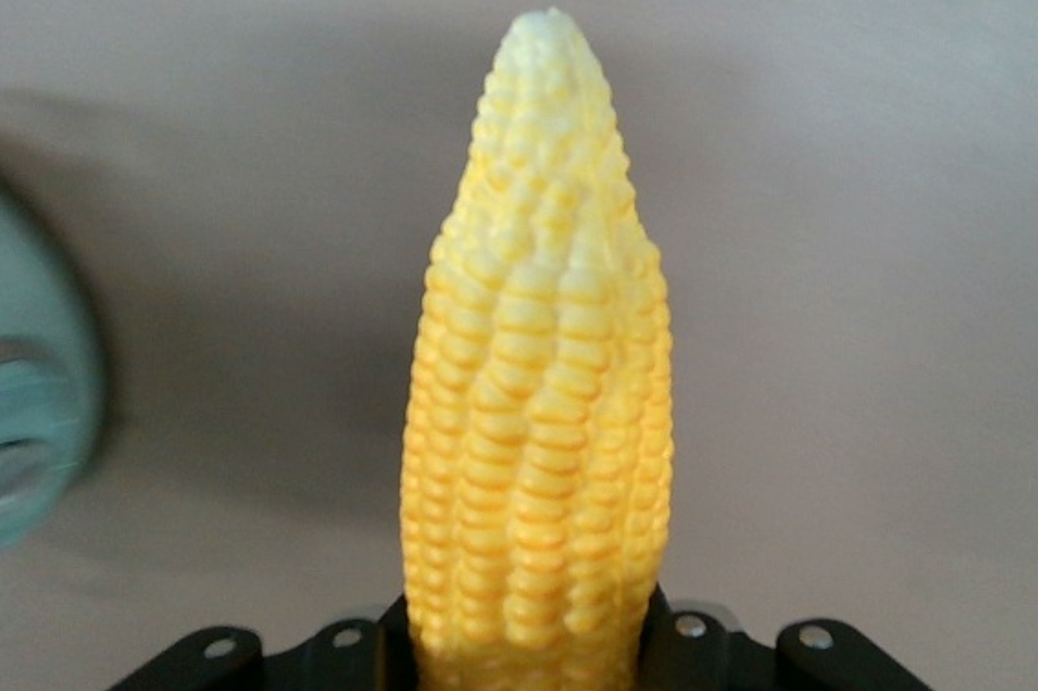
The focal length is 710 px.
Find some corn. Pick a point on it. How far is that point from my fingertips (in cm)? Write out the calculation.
Where the fingertips would meet: at (544, 563), depth ≈ 16.4 cm
Corn: at (540, 407), depth ≈ 10.2 cm
Forward = object depth - fingertip depth = 10.2 - 16.4 = -6.2 cm
Right of the fingertips ≈ 0.3 cm
Down from the fingertips ≈ -4.5 cm
Total distance = sqrt(forward^2 + right^2 + down^2) = sqrt((-6.2)^2 + 0.3^2 + (-4.5)^2) = 7.7 cm
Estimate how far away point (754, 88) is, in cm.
29.7
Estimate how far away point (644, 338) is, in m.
0.104
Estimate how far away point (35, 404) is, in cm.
34.2
